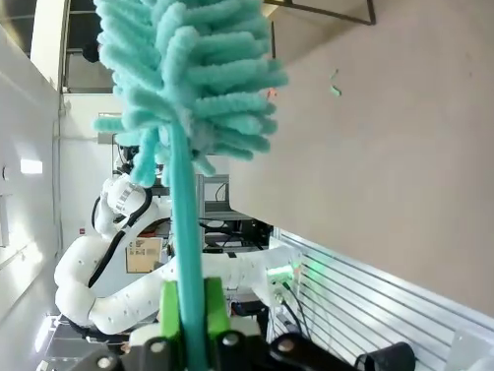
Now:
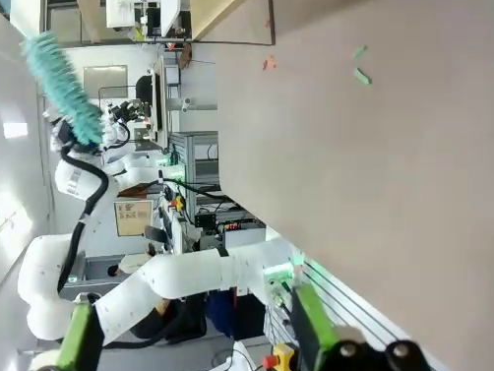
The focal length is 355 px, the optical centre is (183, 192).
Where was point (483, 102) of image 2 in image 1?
[407, 89]
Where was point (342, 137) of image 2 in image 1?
[324, 137]
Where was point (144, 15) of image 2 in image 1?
hidden
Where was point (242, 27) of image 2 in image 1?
hidden
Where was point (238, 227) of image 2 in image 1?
hidden
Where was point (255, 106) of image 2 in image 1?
hidden
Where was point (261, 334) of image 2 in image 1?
hidden
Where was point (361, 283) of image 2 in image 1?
[342, 243]
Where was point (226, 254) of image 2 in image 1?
[234, 256]
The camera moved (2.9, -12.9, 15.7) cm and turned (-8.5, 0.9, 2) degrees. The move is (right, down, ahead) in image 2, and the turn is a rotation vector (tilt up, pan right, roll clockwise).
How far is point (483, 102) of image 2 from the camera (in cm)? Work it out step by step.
Same point in image 1: (407, 89)
Lens distortion: too large to triangulate
Depth by eye ≈ 22.1 cm
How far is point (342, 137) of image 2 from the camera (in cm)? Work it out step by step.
Same point in image 1: (324, 137)
Lens distortion: too large to triangulate
Depth by eye ≈ 45.5 cm
